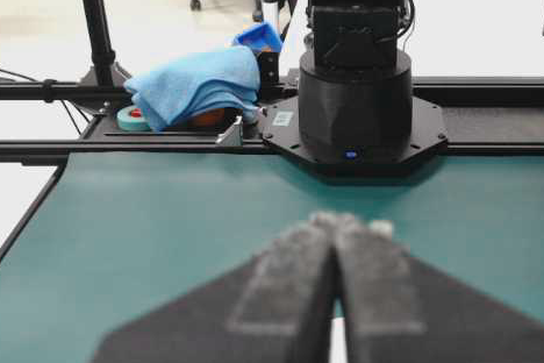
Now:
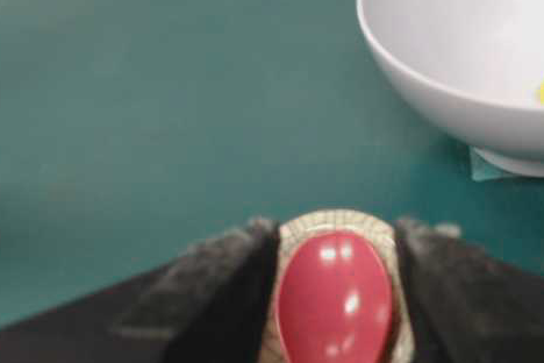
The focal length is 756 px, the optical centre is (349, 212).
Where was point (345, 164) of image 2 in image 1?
out of view
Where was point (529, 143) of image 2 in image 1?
out of view
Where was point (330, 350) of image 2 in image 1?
out of view
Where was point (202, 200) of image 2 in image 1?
out of view
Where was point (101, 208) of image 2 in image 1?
out of view
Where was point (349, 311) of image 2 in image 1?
out of view
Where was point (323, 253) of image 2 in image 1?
out of view
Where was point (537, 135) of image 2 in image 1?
out of view
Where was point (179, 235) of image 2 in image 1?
out of view
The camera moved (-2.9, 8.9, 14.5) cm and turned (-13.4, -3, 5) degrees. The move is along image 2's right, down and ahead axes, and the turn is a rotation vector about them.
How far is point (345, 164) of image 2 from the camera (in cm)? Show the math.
In image 1: out of view, so can't triangulate
Estimated depth ≈ 32.4 cm
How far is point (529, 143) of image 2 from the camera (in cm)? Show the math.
In image 1: out of view, so can't triangulate
Estimated depth ≈ 25.4 cm
